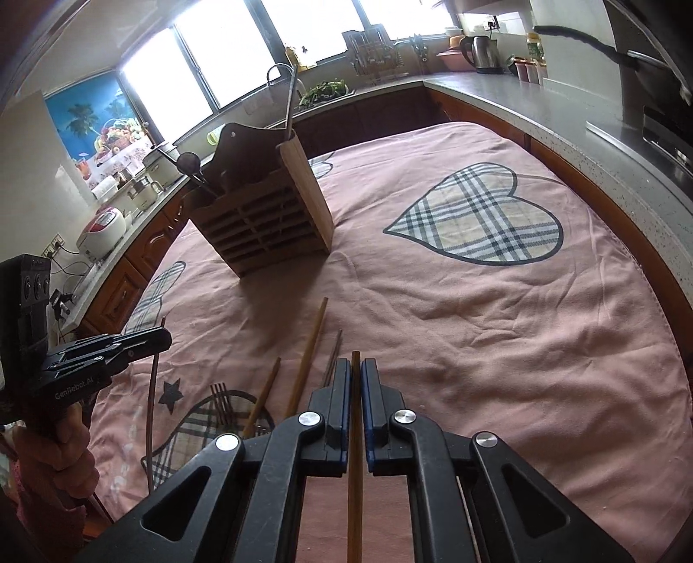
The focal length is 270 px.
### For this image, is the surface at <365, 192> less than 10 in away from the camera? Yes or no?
no

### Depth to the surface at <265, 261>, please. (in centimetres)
The camera is 32.7 cm from the surface at <265, 261>.

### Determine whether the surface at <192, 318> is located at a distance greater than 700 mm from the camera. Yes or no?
no

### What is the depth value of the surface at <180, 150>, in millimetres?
Estimated at 1670 mm.

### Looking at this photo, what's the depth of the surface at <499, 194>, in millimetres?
The camera is 265 mm from the surface at <499, 194>.

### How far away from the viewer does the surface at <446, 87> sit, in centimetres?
Maybe 65.7 cm.

